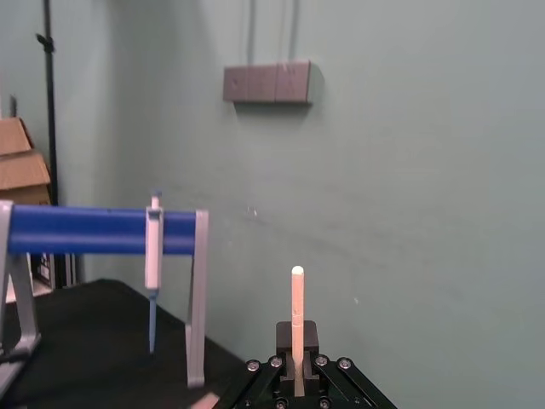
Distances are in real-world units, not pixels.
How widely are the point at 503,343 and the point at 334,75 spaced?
24.37 inches

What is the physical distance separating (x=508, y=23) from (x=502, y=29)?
10 millimetres

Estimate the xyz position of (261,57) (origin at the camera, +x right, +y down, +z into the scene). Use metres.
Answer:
(-0.035, -0.386, 0.846)

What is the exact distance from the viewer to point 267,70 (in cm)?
79.6

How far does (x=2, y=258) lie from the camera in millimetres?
457

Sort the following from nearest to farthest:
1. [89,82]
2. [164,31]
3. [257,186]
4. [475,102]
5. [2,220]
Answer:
[2,220]
[475,102]
[257,186]
[164,31]
[89,82]

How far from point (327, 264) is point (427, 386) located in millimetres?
322

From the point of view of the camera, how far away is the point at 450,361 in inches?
25.62

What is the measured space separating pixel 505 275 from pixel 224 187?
2.304ft

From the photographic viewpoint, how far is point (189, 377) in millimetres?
537

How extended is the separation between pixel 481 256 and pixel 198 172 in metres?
0.776

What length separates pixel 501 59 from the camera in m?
0.552

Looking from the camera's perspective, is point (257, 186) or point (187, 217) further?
point (257, 186)

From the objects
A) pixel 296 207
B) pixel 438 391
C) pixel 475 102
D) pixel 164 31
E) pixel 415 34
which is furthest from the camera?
pixel 164 31

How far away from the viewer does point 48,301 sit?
2.411ft

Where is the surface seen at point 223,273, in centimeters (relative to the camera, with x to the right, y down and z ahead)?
(-15.9, 19.5, 102.2)

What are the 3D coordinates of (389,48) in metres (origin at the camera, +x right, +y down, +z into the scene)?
(0.225, -0.318, 0.658)

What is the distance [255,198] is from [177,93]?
44.8 cm

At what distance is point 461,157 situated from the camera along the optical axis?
603 mm

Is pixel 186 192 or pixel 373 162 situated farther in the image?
pixel 186 192

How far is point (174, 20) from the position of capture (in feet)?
3.382

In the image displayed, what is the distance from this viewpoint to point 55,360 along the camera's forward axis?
563 millimetres

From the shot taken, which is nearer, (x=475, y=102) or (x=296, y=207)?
(x=475, y=102)
